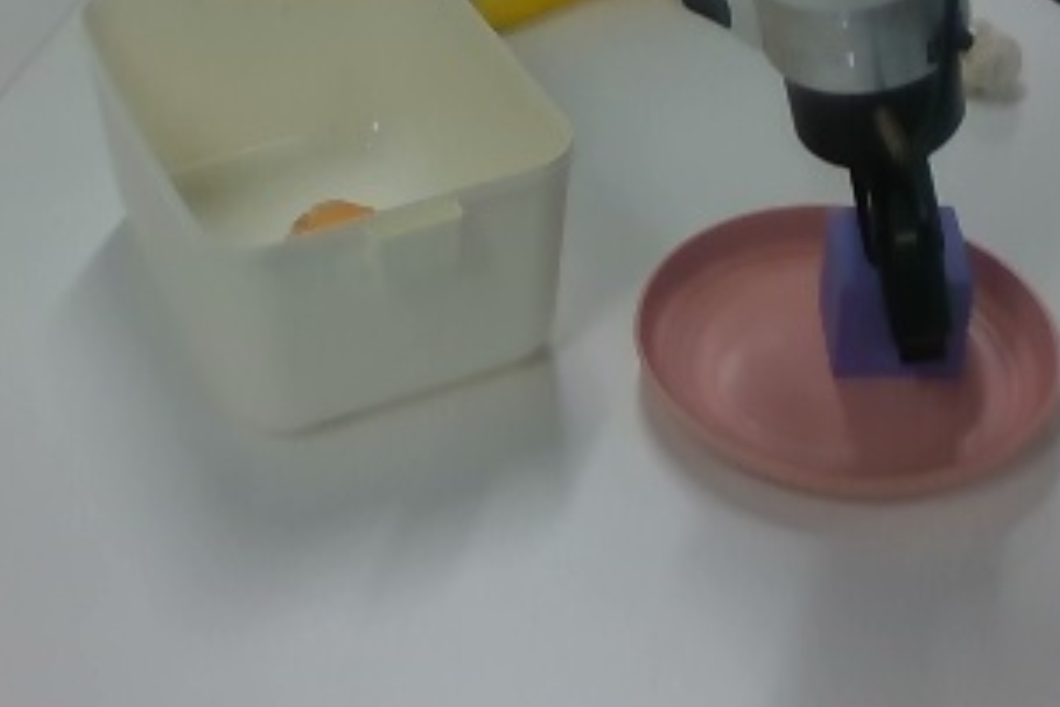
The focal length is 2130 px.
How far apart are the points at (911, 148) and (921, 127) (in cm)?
1.1
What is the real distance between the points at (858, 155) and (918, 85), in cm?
4.2
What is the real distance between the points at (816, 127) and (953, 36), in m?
0.077
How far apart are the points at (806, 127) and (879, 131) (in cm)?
3.5
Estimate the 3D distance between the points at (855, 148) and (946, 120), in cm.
4.0
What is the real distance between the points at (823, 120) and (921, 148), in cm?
4.3
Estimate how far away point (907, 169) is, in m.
0.917
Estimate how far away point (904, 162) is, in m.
0.914
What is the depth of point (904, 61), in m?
0.868
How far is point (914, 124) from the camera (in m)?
0.901
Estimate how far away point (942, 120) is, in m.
0.909
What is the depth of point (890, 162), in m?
0.913
